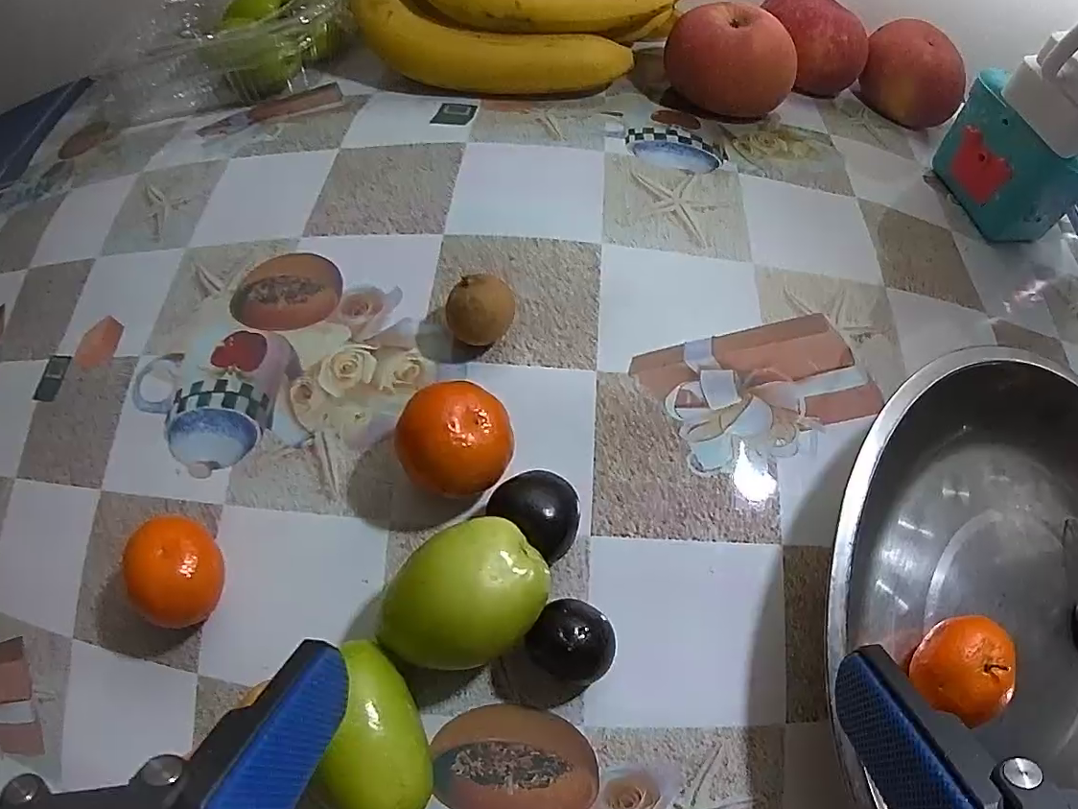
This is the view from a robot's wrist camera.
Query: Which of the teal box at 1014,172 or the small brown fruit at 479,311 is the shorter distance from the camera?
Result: Of the teal box at 1014,172 and the small brown fruit at 479,311, the camera is closer to the small brown fruit.
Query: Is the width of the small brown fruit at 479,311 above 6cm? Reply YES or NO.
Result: NO.
